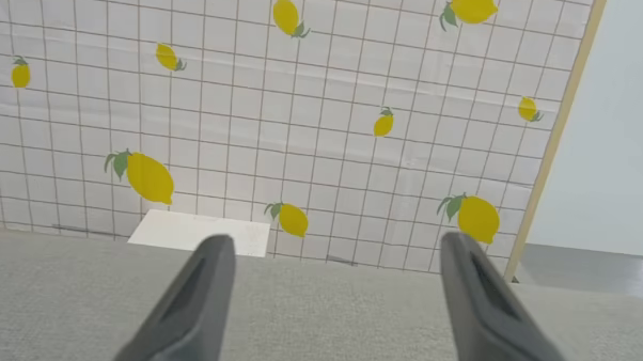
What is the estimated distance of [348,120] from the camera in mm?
880

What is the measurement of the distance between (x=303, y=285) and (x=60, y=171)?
2.245 feet

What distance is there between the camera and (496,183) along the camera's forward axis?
3.039 feet

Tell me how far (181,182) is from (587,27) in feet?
2.343

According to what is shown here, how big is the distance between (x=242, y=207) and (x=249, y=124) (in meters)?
0.156

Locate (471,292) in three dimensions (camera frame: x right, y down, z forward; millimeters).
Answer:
(27, 20, 94)

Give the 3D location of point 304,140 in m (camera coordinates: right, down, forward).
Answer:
(-0.029, -0.069, 0.892)

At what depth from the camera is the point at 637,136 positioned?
3.574 feet

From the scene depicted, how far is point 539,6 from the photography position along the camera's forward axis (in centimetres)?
82.2

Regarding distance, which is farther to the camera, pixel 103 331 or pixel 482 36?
pixel 482 36

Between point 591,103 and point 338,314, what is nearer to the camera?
point 338,314

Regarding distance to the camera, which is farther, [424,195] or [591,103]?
[591,103]

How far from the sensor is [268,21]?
818mm

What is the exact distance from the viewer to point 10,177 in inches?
35.89

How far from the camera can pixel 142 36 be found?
2.695 feet

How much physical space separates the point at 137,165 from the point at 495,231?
653 mm

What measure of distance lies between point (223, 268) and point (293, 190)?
2.711 feet

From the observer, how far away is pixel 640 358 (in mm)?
359

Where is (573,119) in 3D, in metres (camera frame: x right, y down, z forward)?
(0.510, -0.125, 1.071)

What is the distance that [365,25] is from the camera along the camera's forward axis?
825mm

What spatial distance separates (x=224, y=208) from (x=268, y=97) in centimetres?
21.9

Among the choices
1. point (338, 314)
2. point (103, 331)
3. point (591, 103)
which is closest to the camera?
point (103, 331)

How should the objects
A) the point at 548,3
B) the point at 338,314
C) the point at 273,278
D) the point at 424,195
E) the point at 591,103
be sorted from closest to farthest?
the point at 338,314
the point at 273,278
the point at 548,3
the point at 424,195
the point at 591,103
